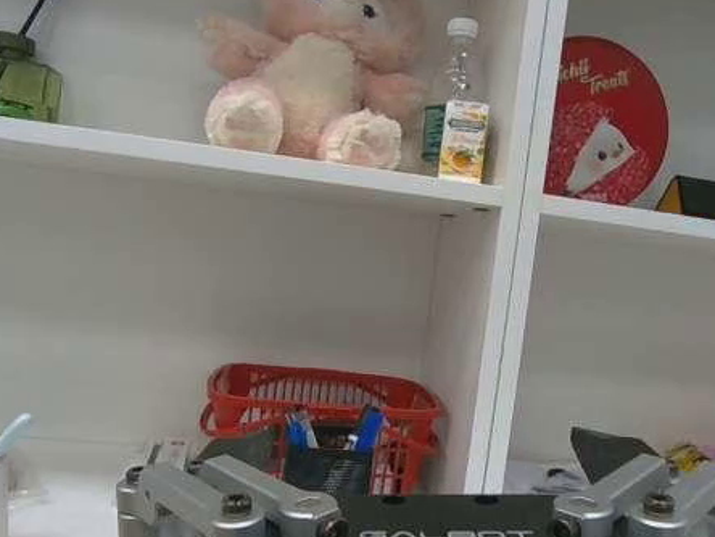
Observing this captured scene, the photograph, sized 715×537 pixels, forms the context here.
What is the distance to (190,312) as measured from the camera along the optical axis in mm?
746

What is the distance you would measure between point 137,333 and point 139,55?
31.3 centimetres

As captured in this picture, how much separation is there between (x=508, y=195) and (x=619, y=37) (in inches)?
15.06

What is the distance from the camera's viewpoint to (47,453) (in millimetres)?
690

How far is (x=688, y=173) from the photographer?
2.644 ft

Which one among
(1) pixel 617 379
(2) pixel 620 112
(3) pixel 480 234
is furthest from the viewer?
(1) pixel 617 379

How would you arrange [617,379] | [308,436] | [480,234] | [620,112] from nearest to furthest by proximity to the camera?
1. [308,436]
2. [480,234]
3. [620,112]
4. [617,379]

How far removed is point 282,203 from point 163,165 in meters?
0.212

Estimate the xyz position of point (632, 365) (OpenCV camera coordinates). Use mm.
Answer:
(365, 129, 810)

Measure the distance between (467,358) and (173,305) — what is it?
354 mm

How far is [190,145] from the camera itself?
52.1 cm

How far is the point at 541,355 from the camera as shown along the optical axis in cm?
79.6

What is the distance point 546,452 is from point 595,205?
0.383m

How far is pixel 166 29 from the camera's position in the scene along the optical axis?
2.397 feet

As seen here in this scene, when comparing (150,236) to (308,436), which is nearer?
(308,436)

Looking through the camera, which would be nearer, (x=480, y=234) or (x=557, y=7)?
(x=557, y=7)

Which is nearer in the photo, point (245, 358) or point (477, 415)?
point (477, 415)

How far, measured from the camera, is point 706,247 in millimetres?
684

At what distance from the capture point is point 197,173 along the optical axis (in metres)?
0.599

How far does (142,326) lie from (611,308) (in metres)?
0.583

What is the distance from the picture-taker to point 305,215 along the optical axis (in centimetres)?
75.6

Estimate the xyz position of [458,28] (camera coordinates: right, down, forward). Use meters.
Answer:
(0.099, -0.234, 0.620)

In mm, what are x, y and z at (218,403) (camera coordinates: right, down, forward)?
(-129, 127, 594)
